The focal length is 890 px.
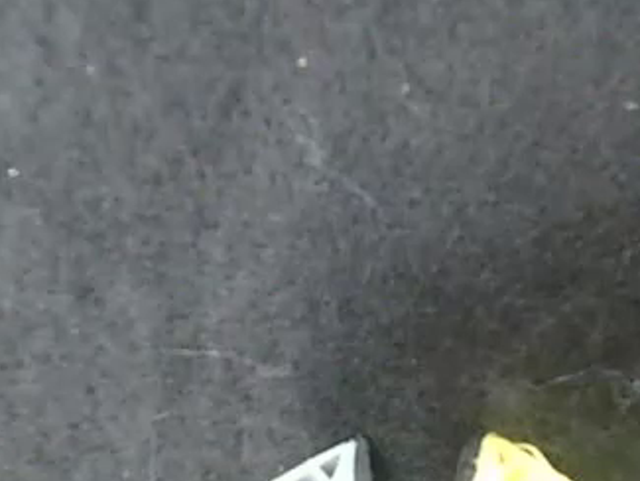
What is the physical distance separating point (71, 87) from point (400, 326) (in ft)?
0.179

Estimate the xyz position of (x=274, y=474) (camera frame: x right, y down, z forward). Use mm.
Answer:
(-7, 37, 140)

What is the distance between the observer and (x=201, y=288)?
0.130 meters

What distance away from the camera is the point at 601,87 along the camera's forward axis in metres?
0.110

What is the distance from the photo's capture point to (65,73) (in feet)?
0.395

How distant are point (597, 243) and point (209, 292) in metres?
0.055

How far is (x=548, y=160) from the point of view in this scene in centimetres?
11.5

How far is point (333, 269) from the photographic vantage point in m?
0.126

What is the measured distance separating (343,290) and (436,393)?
0.021 metres

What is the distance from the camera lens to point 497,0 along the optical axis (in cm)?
10.8

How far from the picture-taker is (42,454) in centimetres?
14.7

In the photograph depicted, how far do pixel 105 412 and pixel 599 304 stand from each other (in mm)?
77

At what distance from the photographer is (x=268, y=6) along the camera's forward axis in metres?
0.113

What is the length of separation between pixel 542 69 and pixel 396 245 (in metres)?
0.030

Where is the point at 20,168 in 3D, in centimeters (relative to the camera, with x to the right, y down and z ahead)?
(-4.0, -1.0, 12.7)

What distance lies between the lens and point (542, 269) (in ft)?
0.396

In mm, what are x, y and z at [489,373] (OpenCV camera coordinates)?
(25, 20, 129)
